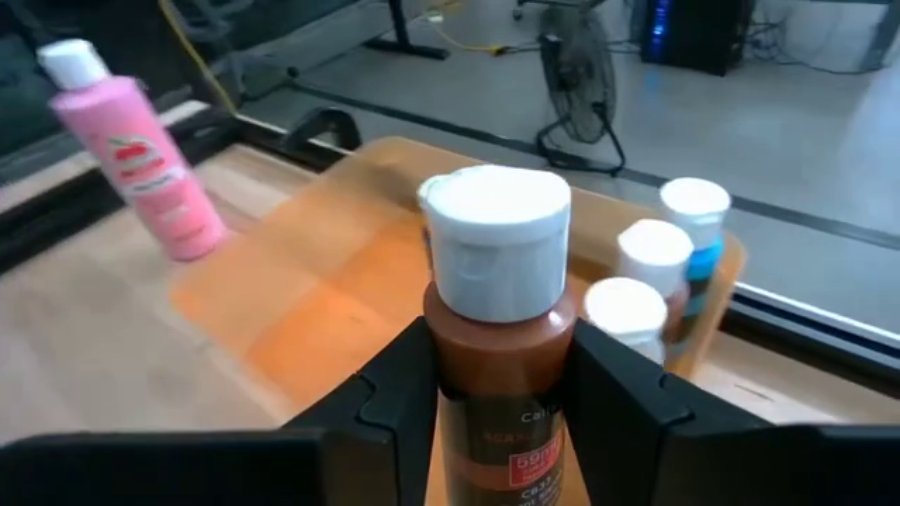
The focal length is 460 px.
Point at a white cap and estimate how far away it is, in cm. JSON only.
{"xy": [498, 208], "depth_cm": 8.2}
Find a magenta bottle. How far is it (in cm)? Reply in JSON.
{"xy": [101, 106], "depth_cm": 29.1}
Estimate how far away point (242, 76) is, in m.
2.971
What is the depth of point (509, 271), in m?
0.082
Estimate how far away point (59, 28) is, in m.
2.598
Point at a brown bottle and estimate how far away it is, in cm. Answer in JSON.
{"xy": [501, 314], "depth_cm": 8.7}
